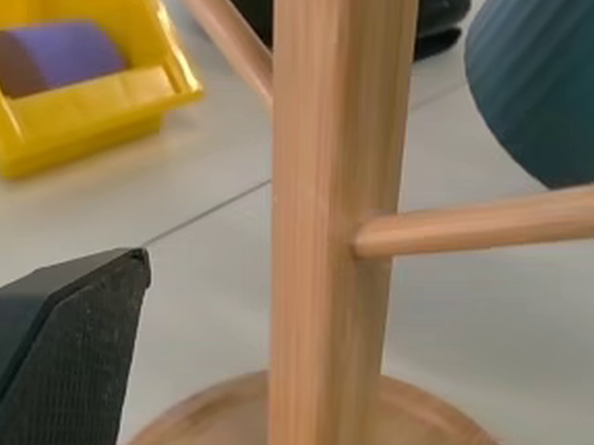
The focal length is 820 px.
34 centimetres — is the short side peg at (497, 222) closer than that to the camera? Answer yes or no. Yes
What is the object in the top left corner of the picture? It is a yellow plastic bin with something purple inside.
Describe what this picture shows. A close-up view shows a wooden stand with a square post, round side pegs and a round base on a pale surface, with a yellow bin holding something purple, a dark teal object and a black gripper finger around it.
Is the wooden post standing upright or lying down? The wooden post is standing upright.
